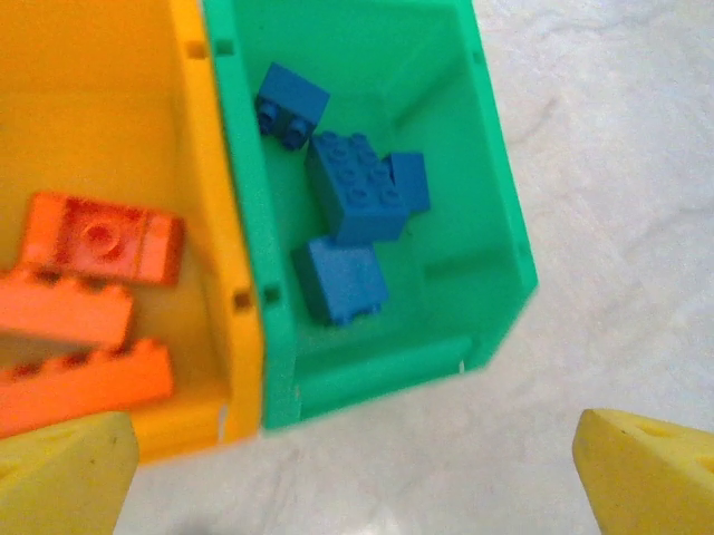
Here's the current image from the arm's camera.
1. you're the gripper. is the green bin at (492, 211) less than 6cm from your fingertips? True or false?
false
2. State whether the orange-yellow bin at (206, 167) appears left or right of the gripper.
left
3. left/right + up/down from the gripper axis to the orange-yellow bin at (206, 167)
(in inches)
Go 1.9in left and 1.5in up.
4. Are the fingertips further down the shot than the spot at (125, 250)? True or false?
True.
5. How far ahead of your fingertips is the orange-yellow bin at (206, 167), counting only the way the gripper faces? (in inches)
Still 3.1in.
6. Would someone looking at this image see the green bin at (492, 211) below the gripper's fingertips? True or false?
False.
